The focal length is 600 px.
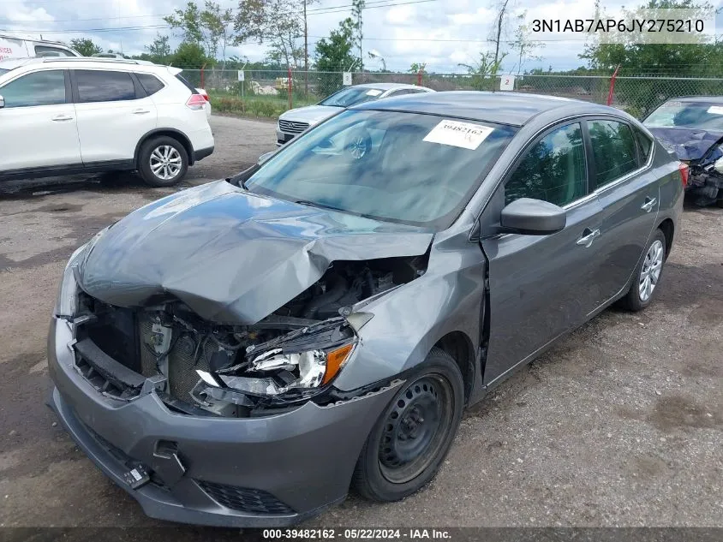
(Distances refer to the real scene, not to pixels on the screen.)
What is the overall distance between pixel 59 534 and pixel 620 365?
11.4ft

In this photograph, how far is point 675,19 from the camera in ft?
56.9

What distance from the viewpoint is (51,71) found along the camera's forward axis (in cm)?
829

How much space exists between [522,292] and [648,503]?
1.15m

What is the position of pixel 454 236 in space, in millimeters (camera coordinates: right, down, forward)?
(436, -161, 2836)

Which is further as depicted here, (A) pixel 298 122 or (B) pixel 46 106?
(A) pixel 298 122

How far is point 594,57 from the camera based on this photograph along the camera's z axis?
19.0m

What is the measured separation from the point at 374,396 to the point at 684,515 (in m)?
1.62

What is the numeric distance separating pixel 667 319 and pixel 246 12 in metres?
42.0

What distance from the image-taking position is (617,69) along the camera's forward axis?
664 inches

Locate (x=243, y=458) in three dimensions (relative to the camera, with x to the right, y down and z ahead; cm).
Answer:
(-42, 67, 215)

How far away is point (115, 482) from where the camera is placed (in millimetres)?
2369

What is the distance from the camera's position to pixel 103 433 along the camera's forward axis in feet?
7.76

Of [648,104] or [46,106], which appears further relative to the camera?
[648,104]

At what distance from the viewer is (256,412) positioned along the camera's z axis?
7.21 ft

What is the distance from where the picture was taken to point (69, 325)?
2757 millimetres

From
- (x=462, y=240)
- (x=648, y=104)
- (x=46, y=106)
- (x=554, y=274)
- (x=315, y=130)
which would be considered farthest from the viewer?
(x=648, y=104)

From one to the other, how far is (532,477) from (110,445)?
1.96 metres

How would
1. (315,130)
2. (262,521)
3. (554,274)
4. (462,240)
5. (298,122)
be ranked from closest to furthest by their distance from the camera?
(262,521) < (462,240) < (554,274) < (315,130) < (298,122)

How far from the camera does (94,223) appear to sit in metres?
7.25

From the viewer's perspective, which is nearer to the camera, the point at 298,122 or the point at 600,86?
the point at 298,122

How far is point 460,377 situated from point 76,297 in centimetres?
186

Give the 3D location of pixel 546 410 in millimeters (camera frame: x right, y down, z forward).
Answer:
(1099, 827, 3583)
